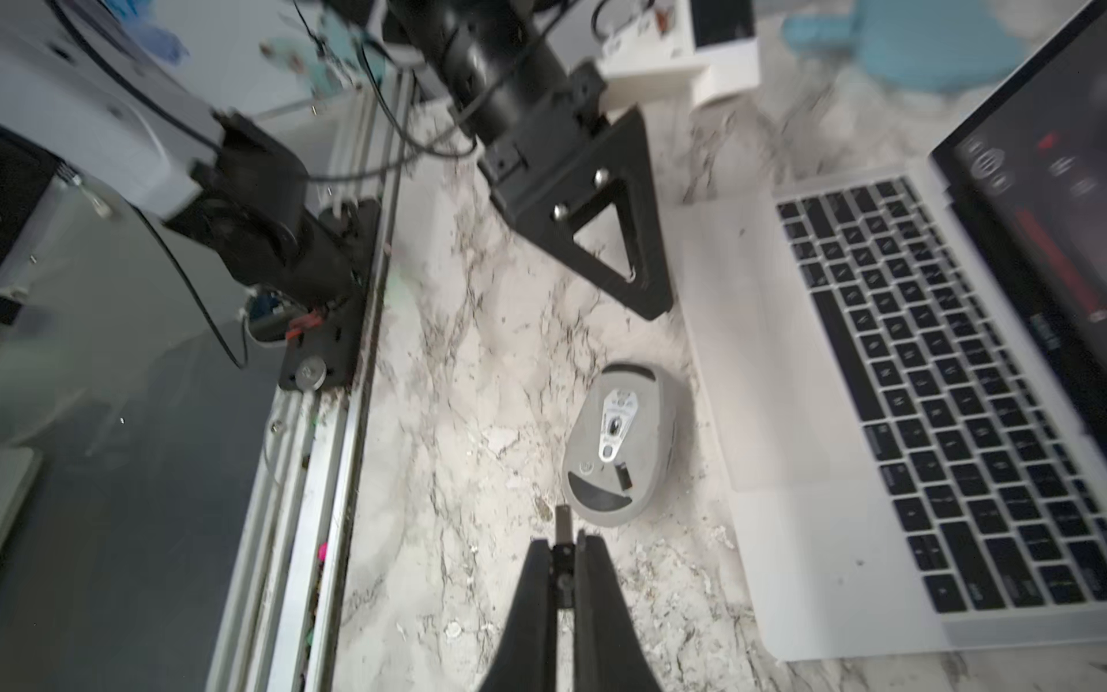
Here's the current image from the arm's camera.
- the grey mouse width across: 6.6 cm
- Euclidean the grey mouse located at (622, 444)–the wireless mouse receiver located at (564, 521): 14.7 cm
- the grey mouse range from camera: 24.6 cm
